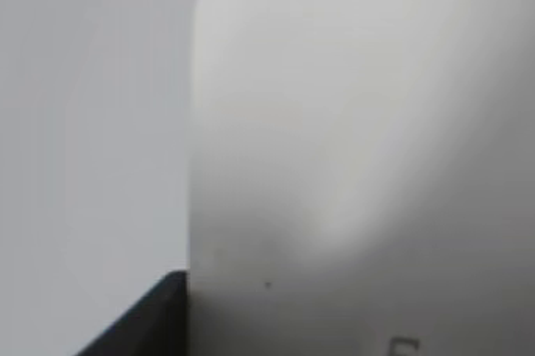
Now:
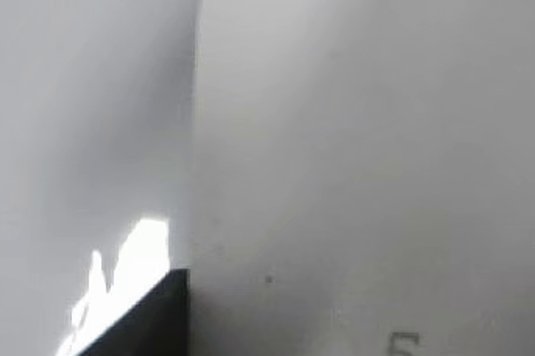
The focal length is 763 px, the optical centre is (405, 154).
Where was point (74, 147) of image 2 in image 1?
out of view
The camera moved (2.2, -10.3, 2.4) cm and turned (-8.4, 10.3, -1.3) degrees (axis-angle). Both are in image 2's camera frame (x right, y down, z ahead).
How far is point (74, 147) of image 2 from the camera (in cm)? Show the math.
Same point in image 1: out of view, so can't triangulate
Estimated depth ≈ 16.5 cm
